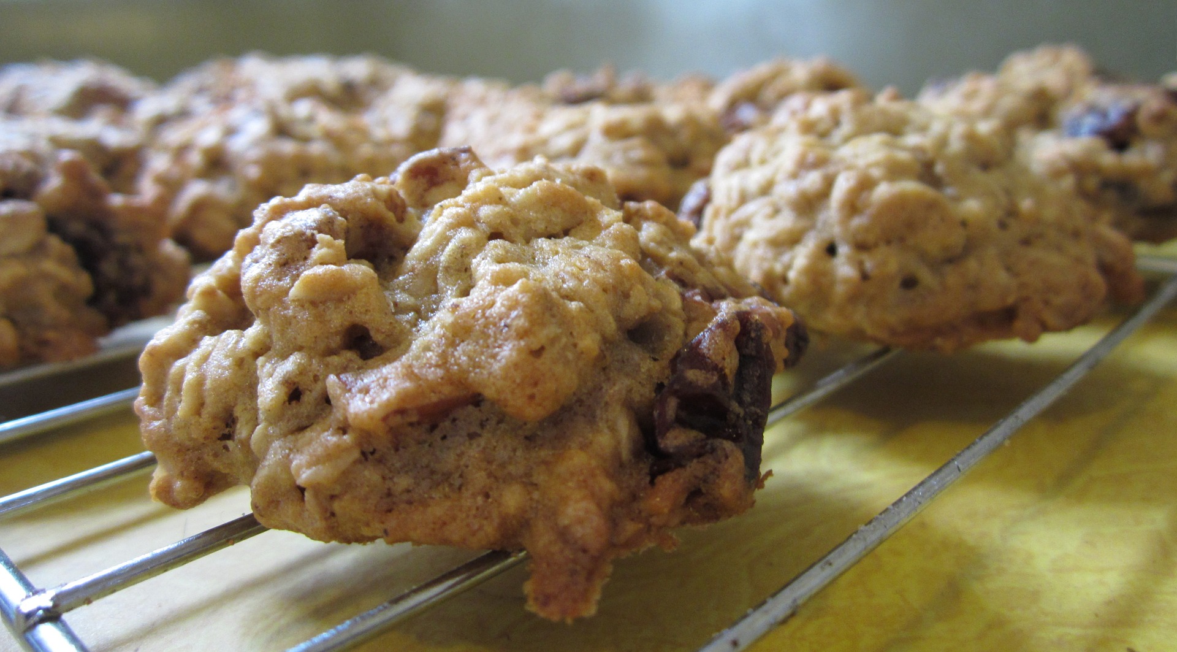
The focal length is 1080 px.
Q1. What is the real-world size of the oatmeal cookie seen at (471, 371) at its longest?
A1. 5.5 centimeters

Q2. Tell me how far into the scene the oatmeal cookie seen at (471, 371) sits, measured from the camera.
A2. 9.0 centimeters

